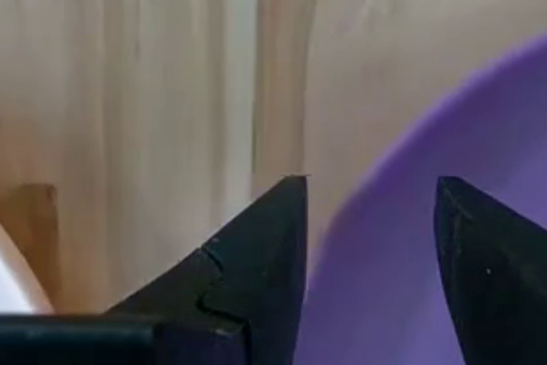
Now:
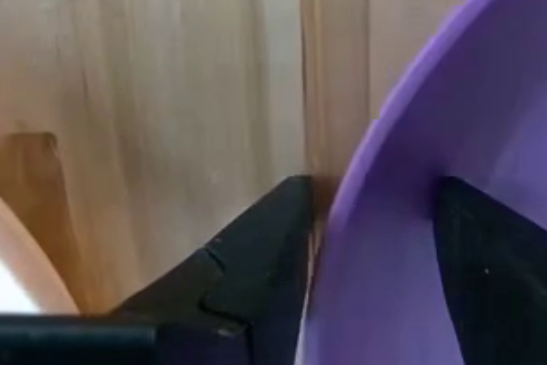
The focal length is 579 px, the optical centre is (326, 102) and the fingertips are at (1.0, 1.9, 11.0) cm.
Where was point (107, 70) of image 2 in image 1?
[103, 135]
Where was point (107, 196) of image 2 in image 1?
[91, 238]
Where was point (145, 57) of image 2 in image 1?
[133, 127]
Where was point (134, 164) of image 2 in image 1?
[116, 211]
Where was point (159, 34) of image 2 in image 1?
[146, 109]
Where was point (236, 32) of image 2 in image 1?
[204, 109]
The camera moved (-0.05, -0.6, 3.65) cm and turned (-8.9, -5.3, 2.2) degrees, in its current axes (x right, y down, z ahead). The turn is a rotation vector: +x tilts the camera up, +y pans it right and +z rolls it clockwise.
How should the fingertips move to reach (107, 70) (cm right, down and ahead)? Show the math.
Same point in image 1: (103, 135)
Lens distortion: small
Corrected for the turn = (103, 135) rotated by (8.9, 5.3, -2.2) degrees = (162, 52)
Disparity in x = 162 - 107 = 55 px
Pixels from centre = 162 - 326 = -164 px
Depth = (focal length * move right - pixels from centre * move ahead) / disparity = (579 * (-0.05) - (-164) * 3.65) / 55 = (-28.95 - (-598.6)) / 55 = 569.65 / 55 = 10.4 cm
Right of the camera = (x - centre x) * depth / focal length = (107 - 326) * 10.4 / 579 = -3.9 cm
Down from the camera = (y - centre y) * depth / focal length = (70 - 102) * 10.4 / 579 = -0.6 cm
Offset = (right, down, depth) - fingertips = (-3.9, -0.6, 10.4) - (1.0, 1.9, 11.0) = (-4.9, -2.5, -0.6) cm
Is that point where the fingertips would close? no
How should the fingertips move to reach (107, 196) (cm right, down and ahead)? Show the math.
Same point in image 1: (91, 238)
Lens distortion: small
Corrected for the turn = (91, 238) rotated by (8.9, 5.3, -2.2) degrees = (160, 150)
Disparity in x = 160 - 107 = 53 px
Pixels from centre = 160 - 326 = -166 px
Depth = (focal length * move right - pixels from centre * move ahead) / disparity = (579 * (-0.05) - (-166) * 3.65) / 53 = (-28.95 - (-605.9)) / 53 = 576.95 / 53 = 10.9 cm
Right of the camera = (x - centre x) * depth / focal length = (107 - 326) * 10.9 / 579 = -4.1 cm
Down from the camera = (y - centre y) * depth / focal length = (196 - 102) * 10.9 / 579 = 1.8 cm
Offset = (right, down, depth) - fingertips = (-4.1, 1.8, 10.9) - (1.0, 1.9, 11.0) = (-5.1, -0.1, -0.1) cm
Is that point where the fingertips would close? no
